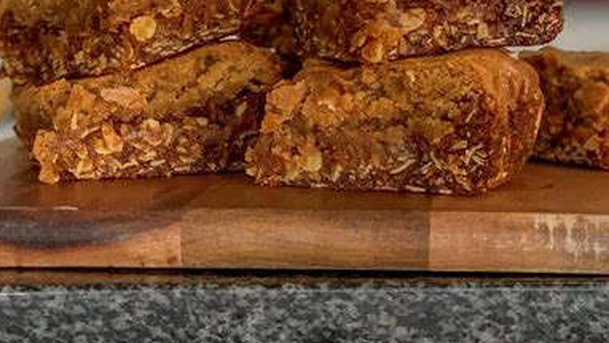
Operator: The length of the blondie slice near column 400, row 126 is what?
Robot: 6.5 centimeters
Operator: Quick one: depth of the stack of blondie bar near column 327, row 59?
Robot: 44.9 centimeters
